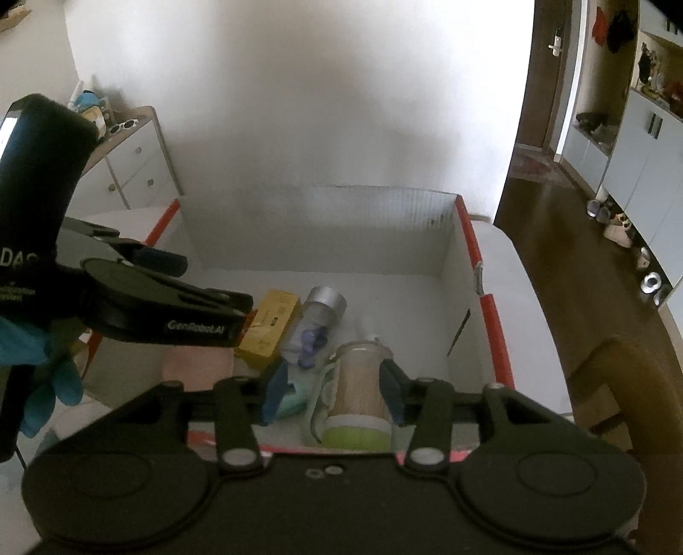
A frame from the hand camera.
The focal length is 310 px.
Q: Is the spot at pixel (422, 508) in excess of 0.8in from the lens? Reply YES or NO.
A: YES.
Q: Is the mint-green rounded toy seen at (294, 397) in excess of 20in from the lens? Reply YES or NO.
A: NO.
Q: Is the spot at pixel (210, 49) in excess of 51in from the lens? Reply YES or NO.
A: NO.
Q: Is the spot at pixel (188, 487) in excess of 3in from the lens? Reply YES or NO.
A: NO.
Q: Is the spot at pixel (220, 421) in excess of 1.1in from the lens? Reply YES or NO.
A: YES.
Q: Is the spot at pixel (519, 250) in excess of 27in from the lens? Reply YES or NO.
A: YES.
